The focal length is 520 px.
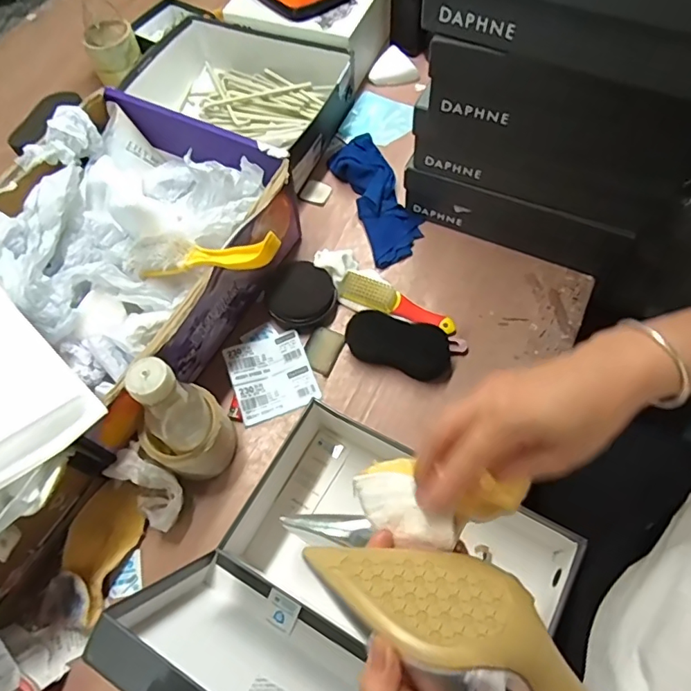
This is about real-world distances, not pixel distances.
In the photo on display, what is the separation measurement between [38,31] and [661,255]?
1.286 m

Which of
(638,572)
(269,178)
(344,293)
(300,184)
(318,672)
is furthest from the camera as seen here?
(300,184)

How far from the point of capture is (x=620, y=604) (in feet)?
1.202

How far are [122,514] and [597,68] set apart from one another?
0.652 m

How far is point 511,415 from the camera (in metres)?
0.291

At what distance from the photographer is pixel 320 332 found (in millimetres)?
679

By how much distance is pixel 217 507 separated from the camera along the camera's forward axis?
0.590m

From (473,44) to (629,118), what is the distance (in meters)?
0.161

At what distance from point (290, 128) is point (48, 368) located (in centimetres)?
52.6

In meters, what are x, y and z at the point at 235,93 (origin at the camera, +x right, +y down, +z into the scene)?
(-0.186, -0.423, 0.872)

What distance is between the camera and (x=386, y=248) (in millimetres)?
733

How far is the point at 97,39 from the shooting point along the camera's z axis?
86.8 cm

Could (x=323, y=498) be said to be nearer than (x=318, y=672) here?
No

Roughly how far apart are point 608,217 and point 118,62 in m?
0.812

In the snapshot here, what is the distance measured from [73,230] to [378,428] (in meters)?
0.433

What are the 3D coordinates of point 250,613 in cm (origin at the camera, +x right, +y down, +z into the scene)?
(-9.7, 27.3, 52.9)

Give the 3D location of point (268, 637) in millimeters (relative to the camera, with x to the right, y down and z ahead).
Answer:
(-76, 289, 513)

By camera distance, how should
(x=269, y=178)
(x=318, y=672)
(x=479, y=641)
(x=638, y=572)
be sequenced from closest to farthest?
(x=479, y=641), (x=638, y=572), (x=318, y=672), (x=269, y=178)

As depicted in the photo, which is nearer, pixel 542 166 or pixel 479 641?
pixel 479 641

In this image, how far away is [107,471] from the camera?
0.539 m

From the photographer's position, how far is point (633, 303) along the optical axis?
1.023 m

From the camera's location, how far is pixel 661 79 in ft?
1.431
